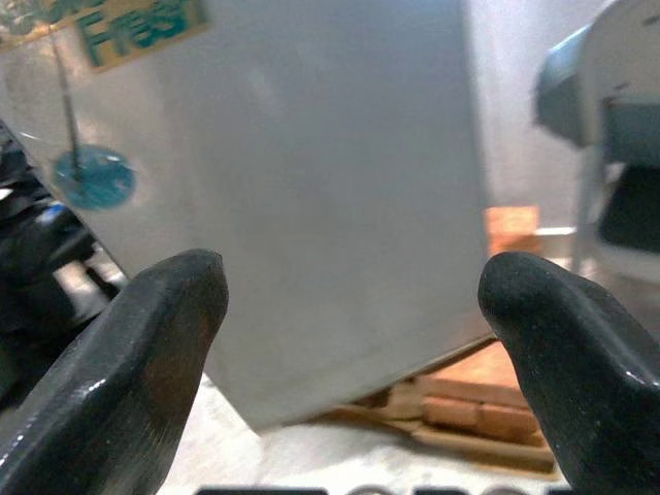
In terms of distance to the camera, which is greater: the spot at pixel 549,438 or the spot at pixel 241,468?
Depth comparison of the spot at pixel 549,438 and the spot at pixel 241,468: the farther is the spot at pixel 241,468.
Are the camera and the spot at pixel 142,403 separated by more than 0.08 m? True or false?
False.
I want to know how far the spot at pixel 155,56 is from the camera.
From the lens, the spot at pixel 155,56 is about 0.381 m away.
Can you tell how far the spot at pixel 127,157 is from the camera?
The camera sees the spot at pixel 127,157 at a depth of 0.424 m.
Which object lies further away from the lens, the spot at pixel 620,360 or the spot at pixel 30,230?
Depth comparison of the spot at pixel 620,360 and the spot at pixel 30,230: the farther is the spot at pixel 30,230.
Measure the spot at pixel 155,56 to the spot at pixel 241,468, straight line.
The spot at pixel 155,56 and the spot at pixel 241,468 are 0.838 m apart.
